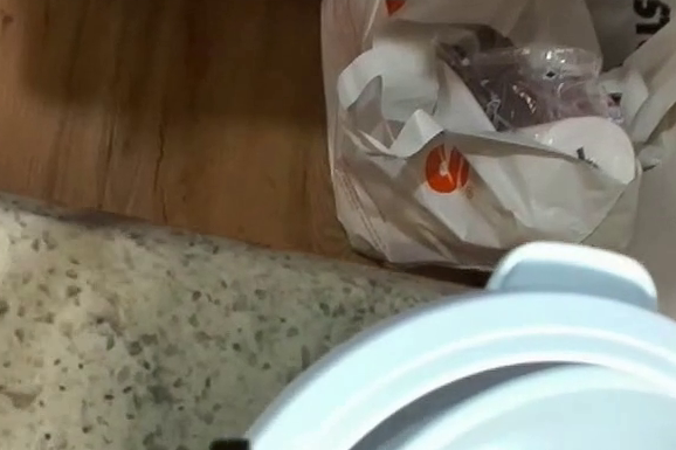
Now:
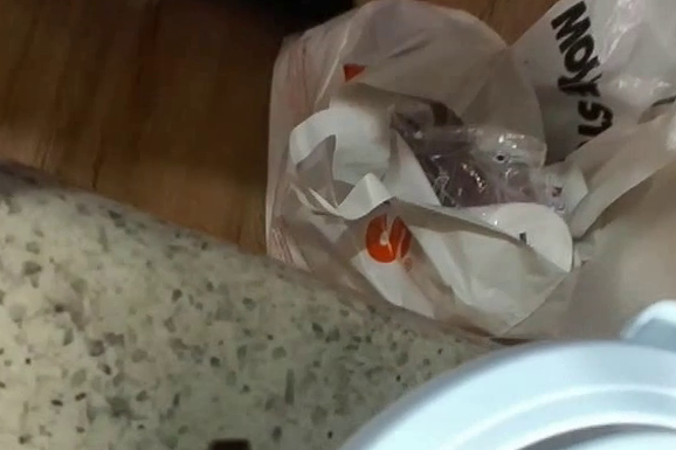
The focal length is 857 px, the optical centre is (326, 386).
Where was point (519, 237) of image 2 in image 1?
[576, 154]
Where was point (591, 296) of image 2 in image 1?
[663, 201]
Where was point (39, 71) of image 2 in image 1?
[96, 47]
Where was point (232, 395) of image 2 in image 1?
[255, 373]
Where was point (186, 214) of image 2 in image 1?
[252, 166]
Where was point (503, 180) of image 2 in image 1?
[555, 97]
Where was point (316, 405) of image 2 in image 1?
hidden
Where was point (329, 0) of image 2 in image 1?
out of view
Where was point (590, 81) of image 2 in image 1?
out of view
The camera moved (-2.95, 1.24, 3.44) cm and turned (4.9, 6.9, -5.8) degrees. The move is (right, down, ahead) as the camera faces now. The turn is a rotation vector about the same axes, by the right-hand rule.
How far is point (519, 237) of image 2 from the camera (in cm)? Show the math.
In image 1: (576, 154)
Lens distortion: small
With the camera's turn undone = (576, 154) rotated by (-4.9, -6.9, 5.8) degrees = (481, 256)
Parallax in x = 481 - 519 = -38 px
Pixels from centre = 481 - 326 = 155 px
Depth = (focal length · move right - pixels from centre · move ahead) / parallax = (857 · (-2.95) - 155 · 3.44) / (-38) = (-2528.15 - 533.2) / (-38) = -3061.35 / (-38) = 80.6 cm
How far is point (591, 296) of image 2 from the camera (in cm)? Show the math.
In image 1: (663, 201)
Lens distortion: small
With the camera's turn undone = (663, 201) rotated by (-4.9, -6.9, 5.8) degrees = (558, 310)
Parallax in x = 558 - 591 = -33 px
Pixels from centre = 558 - 326 = 232 px
Depth = (focal length · move right - pixels from centre · move ahead) / parallax = (857 · (-2.95) - 232 · 3.44) / (-33) = (-2528.15 - 798.08) / (-33) = -3326.23 / (-33) = 100.8 cm
